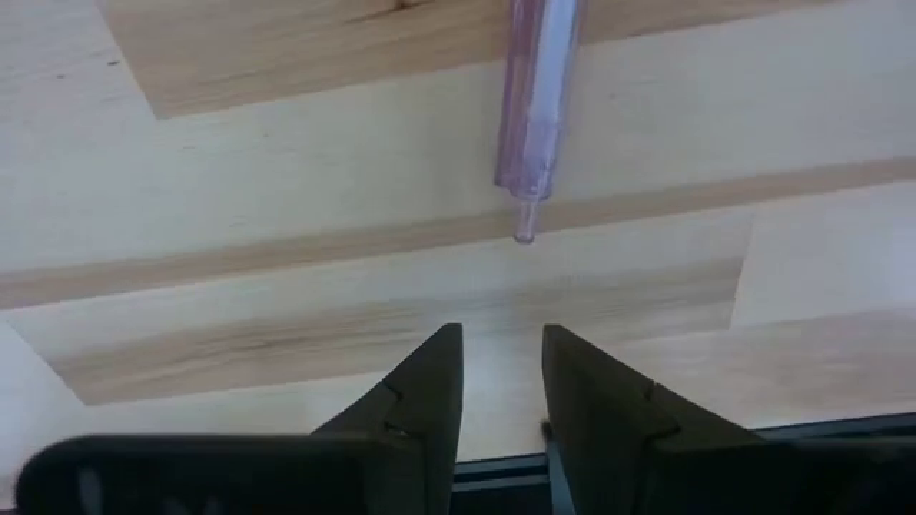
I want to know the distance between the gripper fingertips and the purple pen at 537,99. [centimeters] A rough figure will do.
Approx. 5 centimeters
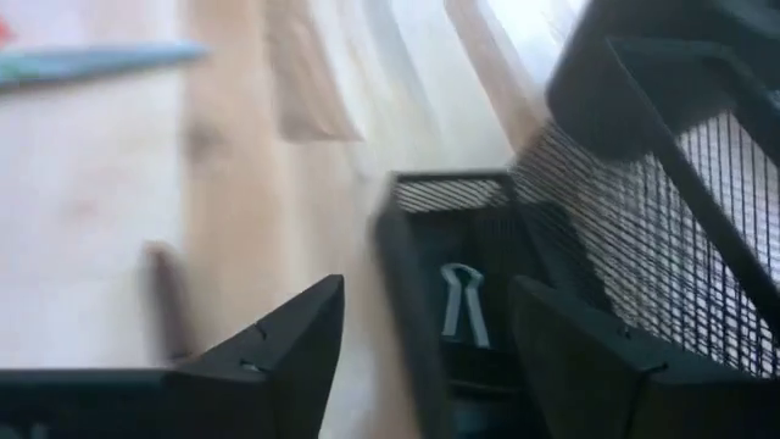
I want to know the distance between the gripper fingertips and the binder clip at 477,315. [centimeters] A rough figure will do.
Approx. 6 centimeters
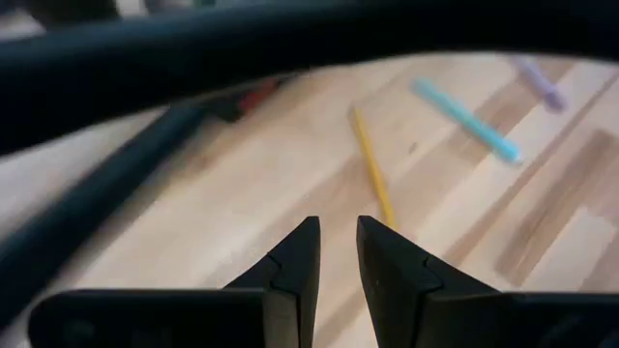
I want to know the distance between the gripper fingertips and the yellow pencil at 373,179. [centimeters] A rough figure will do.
Approx. 20 centimeters
